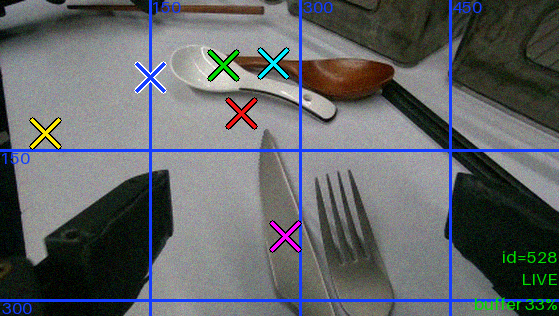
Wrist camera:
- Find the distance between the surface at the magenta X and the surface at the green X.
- 14.7 centimeters.
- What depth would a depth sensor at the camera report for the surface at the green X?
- 22.3 centimeters.
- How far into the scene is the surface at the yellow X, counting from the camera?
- 21.8 centimeters.
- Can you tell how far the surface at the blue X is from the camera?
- 24.9 centimeters.
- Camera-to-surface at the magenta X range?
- 13.7 centimeters.
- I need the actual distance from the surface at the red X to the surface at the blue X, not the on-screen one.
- 10.5 centimeters.
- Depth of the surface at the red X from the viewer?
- 20.2 centimeters.
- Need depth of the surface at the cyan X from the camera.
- 21.7 centimeters.
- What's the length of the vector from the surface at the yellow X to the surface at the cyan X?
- 18.3 centimeters.
